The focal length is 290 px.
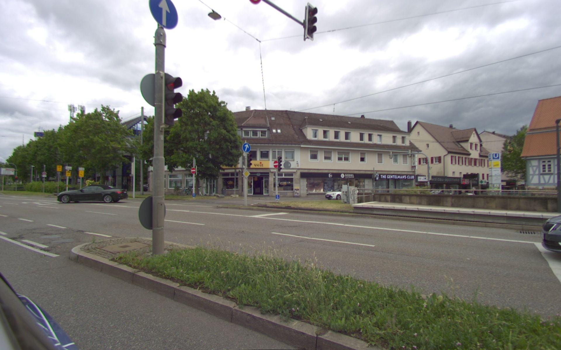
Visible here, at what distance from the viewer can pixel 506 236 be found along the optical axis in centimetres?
861

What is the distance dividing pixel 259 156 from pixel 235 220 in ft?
83.9

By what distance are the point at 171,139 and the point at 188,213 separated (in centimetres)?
1640

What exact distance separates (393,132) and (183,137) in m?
32.3

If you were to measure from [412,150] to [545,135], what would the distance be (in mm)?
15908

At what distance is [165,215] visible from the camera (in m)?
15.2

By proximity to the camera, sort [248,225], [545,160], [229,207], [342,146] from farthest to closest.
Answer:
[342,146] → [545,160] → [229,207] → [248,225]

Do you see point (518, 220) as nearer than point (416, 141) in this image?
Yes

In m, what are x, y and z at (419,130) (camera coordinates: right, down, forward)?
(26.65, -7.83, 54.33)

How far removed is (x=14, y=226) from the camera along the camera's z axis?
10.9 metres

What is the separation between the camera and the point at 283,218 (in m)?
13.6

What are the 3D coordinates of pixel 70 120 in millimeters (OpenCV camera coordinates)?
(-36227, -9159, 51305)

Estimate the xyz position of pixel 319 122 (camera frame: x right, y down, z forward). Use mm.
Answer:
(6589, -7755, 44586)

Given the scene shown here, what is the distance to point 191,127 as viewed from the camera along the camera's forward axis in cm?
3129

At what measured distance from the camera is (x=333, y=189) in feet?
137

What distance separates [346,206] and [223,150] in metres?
13.9

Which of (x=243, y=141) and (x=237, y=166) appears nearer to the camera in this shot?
(x=237, y=166)

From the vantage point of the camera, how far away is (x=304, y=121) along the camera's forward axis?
43.3 metres

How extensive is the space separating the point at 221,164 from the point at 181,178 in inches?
589

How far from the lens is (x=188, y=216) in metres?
14.9

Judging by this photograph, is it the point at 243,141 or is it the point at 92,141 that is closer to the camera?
the point at 243,141

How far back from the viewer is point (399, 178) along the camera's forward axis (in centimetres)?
4372

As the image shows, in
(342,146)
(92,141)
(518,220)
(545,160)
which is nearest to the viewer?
(518,220)
